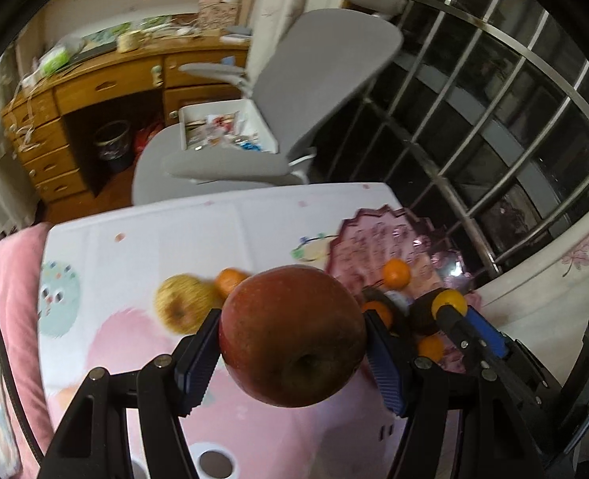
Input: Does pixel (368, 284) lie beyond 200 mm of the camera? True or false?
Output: True
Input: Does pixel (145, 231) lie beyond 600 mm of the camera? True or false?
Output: False
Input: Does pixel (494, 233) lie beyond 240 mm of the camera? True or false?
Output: True
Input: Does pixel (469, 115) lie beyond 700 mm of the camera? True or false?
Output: False
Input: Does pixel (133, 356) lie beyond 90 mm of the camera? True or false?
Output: True
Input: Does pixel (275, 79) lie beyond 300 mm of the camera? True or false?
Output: True
